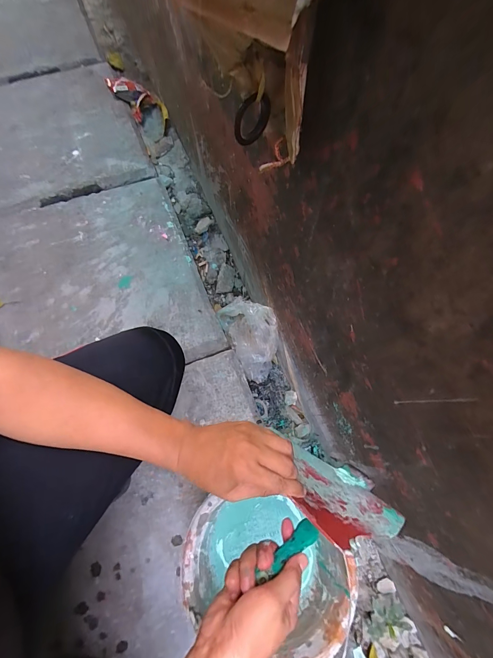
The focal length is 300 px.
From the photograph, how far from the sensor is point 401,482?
0.40 metres

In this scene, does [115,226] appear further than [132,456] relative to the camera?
Yes

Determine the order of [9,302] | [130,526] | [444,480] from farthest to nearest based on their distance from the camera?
[9,302] > [130,526] > [444,480]

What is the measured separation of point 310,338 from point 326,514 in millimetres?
276

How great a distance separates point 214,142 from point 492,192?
23.85 inches

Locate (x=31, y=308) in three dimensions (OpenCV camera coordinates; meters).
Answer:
(-0.549, -0.052, 0.766)

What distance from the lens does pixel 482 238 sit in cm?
18.5

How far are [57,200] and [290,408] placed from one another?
0.93 meters

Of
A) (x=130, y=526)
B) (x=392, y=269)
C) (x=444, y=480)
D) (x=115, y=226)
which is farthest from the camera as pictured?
(x=115, y=226)

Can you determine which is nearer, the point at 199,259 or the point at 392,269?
the point at 392,269

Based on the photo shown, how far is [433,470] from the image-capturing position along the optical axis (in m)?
0.33

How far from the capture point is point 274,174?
1.387ft

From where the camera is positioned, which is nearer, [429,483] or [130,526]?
[429,483]

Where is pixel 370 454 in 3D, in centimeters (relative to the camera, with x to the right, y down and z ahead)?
(19.2, 19.5, 46.7)

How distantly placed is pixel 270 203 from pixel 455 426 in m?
0.39

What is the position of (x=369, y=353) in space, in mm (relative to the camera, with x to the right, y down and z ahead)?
(149, 30, 363)

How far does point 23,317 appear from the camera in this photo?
2.487ft

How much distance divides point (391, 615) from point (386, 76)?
2.621 ft

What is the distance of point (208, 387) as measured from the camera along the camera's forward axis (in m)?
0.68

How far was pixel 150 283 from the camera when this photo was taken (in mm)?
785

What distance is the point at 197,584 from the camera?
0.43m

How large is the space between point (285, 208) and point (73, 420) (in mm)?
381

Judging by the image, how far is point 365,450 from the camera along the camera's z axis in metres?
0.48
